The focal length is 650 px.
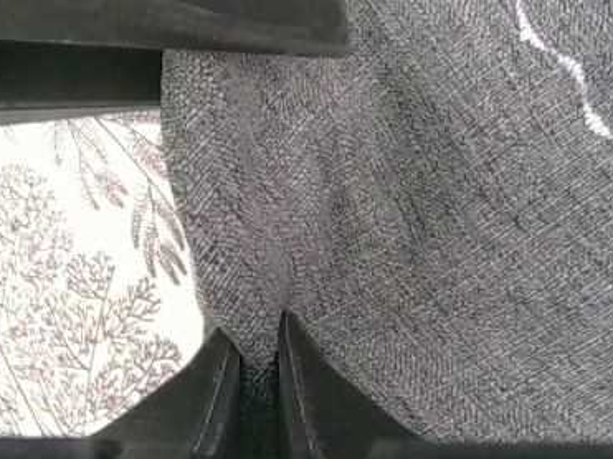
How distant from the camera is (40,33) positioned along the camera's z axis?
0.09 metres

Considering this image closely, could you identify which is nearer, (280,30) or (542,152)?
(280,30)

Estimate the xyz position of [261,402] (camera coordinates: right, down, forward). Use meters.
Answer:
(-0.009, 0.034, 0.126)

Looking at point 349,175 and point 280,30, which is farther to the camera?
point 349,175

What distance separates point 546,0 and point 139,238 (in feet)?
0.37

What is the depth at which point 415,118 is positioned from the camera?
0.15 m

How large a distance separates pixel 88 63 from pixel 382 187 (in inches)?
2.75

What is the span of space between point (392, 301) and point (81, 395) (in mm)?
91

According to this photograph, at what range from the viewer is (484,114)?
143mm

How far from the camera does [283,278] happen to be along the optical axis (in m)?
0.14

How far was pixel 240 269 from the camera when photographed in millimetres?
131

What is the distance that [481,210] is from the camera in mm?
143

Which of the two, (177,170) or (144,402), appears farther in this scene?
(177,170)

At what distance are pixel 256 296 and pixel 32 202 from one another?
88 mm

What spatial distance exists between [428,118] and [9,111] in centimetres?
9.0

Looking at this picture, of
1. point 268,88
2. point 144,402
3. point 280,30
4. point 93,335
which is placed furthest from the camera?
point 93,335

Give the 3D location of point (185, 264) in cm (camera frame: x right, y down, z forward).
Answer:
(-3.2, 0.9, 16.9)

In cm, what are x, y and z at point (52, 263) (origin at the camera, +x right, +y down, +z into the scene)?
(-7.2, 1.0, 17.9)

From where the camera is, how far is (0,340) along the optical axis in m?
0.18

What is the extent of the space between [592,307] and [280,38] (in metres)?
0.09

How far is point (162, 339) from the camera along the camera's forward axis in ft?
0.56

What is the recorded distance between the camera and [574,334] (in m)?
0.14

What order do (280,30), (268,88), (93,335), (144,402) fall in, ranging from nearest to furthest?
(144,402) → (280,30) → (268,88) → (93,335)
